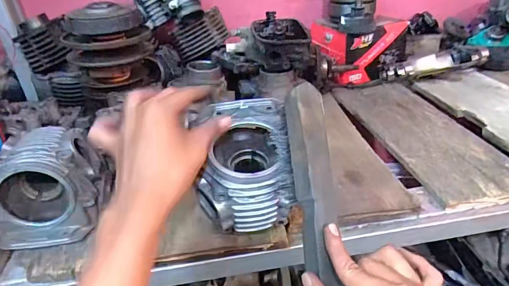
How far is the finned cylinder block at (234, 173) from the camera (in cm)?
43.0
